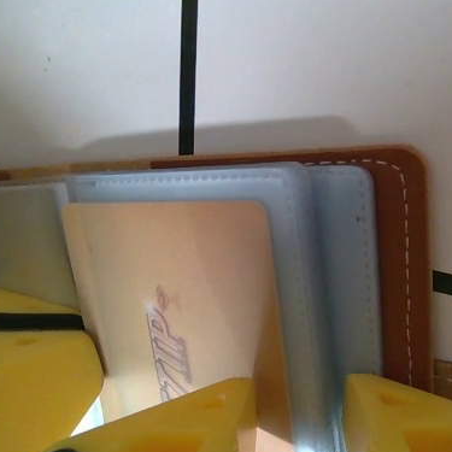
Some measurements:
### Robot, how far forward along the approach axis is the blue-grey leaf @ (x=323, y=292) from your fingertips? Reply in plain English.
1 centimetre.

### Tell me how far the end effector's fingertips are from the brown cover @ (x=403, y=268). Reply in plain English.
Roughly 3 centimetres.

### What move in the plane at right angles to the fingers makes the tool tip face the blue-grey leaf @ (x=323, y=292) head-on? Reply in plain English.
Adjust 0 centimetres right and 2 centimetres up.

